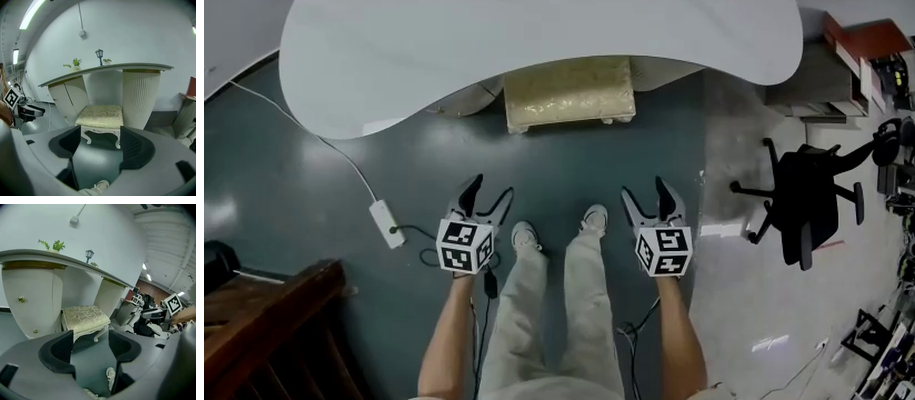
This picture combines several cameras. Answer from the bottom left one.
distance from camera to the stool at (x=84, y=318) in millimeters? Tell me briefly.
The distance between the lens and the stool at (x=84, y=318) is 398mm.
is the camera less than 600mm away from point (x=128, y=314)
Write 1 for yes and 0 for no.
0
Which one is closer to the lens, point (x=83, y=276) or point (x=124, y=268), in this image? Tell me briefly.
Measured from the camera, the closer of point (x=83, y=276) and point (x=124, y=268) is point (x=83, y=276).
Determine whether point (x=99, y=320) or point (x=79, y=320) is closer to the camera. Tell me briefly.
Of point (x=79, y=320) and point (x=99, y=320), the one nearer the lens is point (x=79, y=320).
Which one is more in the foreground, point (x=124, y=296) or point (x=128, y=255)? Tell me briefly.
Point (x=124, y=296) and point (x=128, y=255) differ in depth, and the closer of them is point (x=128, y=255).
